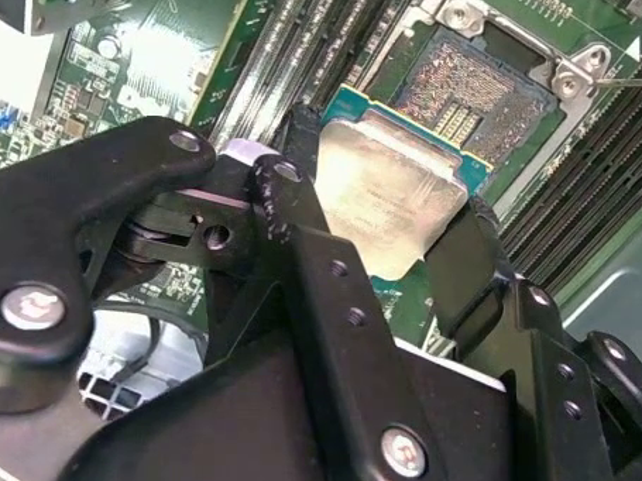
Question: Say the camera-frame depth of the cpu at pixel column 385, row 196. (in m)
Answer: 0.147

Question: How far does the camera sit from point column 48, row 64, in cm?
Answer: 19.7

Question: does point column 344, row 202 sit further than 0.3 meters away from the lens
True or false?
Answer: False

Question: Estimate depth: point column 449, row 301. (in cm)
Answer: 13.4

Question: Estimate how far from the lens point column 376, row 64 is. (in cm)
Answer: 19.3

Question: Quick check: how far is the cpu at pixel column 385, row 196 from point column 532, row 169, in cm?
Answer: 9.0

